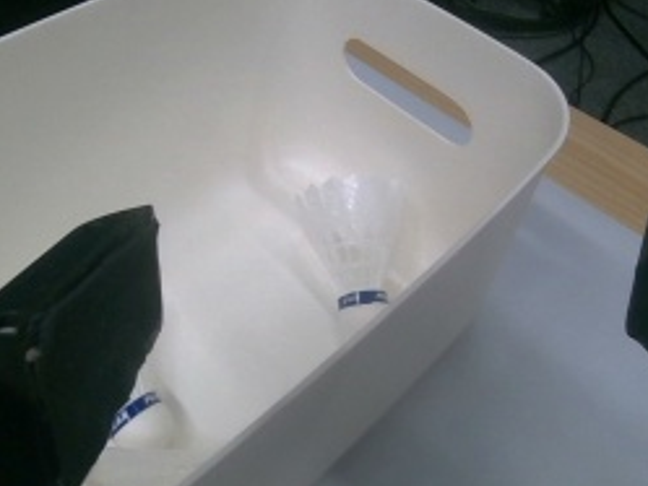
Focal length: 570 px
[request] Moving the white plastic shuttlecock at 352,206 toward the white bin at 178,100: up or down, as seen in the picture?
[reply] up
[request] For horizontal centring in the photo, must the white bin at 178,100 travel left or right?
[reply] right
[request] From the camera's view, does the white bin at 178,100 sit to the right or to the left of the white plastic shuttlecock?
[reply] left
